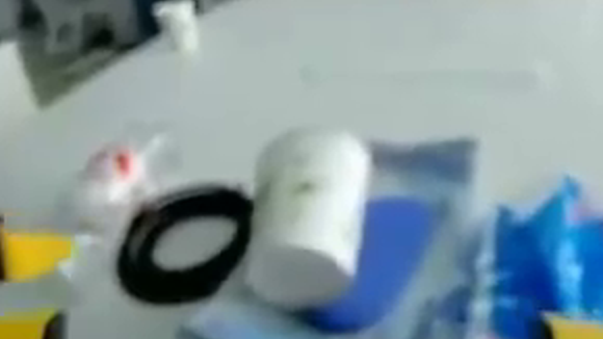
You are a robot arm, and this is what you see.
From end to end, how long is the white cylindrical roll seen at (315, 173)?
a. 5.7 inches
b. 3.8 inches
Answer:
b. 3.8 inches
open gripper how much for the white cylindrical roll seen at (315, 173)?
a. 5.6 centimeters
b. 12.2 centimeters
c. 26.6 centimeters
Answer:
a. 5.6 centimeters
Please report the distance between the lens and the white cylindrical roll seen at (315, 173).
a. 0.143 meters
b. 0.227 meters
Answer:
b. 0.227 meters
